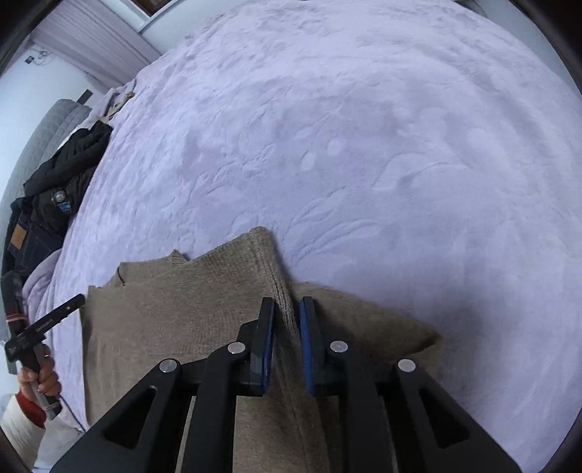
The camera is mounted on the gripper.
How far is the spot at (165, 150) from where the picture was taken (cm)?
roughly 24.6 cm

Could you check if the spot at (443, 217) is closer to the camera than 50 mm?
no

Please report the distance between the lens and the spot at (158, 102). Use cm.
roughly 36.4 cm

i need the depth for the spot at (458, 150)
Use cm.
roughly 10.1 cm

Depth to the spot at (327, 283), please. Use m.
roughly 0.124 m

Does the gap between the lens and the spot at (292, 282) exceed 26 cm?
no

